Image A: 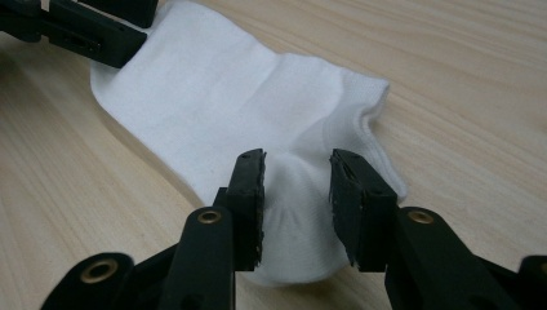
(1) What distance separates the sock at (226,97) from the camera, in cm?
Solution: 12.8
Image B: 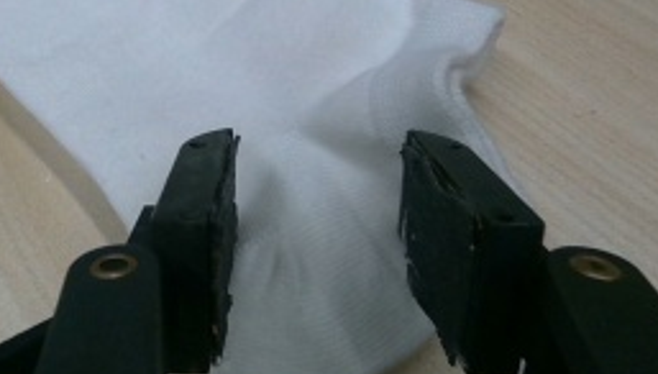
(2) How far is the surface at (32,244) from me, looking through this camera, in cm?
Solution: 11.5
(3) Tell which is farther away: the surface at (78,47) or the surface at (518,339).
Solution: surface at (78,47)
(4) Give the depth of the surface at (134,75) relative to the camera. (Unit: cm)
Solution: 11.6
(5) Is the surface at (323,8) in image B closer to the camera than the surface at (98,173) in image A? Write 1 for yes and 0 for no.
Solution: 1
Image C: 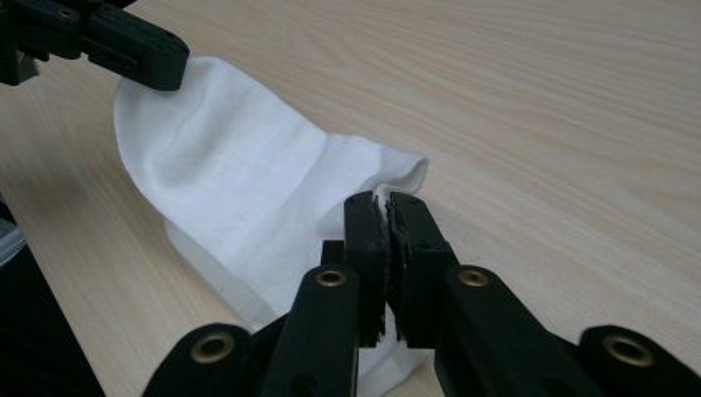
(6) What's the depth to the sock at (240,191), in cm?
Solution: 18.1
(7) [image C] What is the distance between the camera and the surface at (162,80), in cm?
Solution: 17.5
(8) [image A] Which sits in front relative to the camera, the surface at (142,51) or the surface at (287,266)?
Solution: surface at (287,266)
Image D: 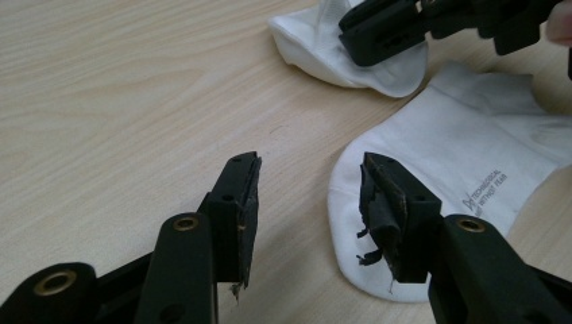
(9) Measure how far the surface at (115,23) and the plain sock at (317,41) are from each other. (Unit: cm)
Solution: 13.0
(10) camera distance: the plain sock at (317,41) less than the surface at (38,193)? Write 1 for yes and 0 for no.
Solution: 0
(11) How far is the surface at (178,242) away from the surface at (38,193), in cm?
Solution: 10.3
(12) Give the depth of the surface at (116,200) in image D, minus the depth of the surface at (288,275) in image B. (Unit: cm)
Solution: 3.4
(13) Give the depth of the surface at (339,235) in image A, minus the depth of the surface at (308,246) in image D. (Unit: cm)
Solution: -4.5
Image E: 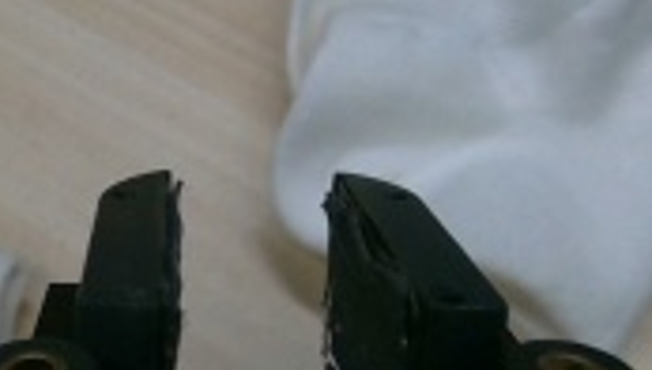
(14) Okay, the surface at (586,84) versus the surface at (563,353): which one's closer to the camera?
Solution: surface at (563,353)
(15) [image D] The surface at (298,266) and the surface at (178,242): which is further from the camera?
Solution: surface at (298,266)
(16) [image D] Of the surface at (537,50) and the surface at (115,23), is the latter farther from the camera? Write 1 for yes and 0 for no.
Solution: 0
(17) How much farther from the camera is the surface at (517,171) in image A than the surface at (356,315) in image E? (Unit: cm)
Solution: 2.1
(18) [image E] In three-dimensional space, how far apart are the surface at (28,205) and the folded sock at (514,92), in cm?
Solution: 9.9
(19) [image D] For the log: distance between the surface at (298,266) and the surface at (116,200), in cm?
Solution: 8.4
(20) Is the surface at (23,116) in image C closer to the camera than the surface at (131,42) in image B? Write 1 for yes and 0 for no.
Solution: 0
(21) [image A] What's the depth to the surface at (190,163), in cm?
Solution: 11.0
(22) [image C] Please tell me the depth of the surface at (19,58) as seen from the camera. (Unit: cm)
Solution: 14.6
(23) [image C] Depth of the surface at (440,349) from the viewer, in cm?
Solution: 7.5
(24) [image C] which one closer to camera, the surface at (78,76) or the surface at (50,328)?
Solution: surface at (50,328)
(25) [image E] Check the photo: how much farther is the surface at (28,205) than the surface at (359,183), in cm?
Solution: 6.1
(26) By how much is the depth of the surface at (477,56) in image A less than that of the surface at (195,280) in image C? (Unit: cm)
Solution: 5.6
